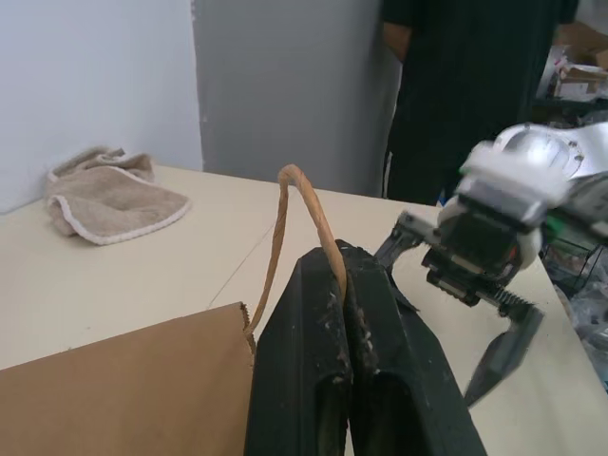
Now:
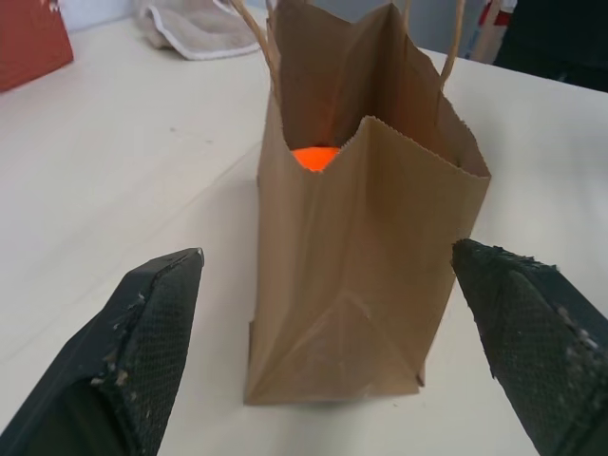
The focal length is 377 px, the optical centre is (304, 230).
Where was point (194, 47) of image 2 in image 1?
[106, 231]
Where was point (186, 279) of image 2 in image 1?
on the gripper
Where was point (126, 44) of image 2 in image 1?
[33, 233]
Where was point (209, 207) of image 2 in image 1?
out of view
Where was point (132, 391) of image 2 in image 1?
on the gripper
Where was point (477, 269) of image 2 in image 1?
on the gripper
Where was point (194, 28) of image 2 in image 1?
[107, 209]
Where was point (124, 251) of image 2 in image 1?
out of view
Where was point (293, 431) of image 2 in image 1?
out of view
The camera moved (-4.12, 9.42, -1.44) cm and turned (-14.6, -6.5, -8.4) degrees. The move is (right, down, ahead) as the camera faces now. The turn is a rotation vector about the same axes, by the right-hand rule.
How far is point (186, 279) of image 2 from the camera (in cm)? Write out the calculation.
In image 1: it moves with the camera, so can't triangulate
Depth by eye ~ 8.9 cm
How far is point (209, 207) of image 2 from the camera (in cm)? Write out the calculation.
In image 1: out of view, so can't triangulate
Depth by eye ~ 31.5 cm
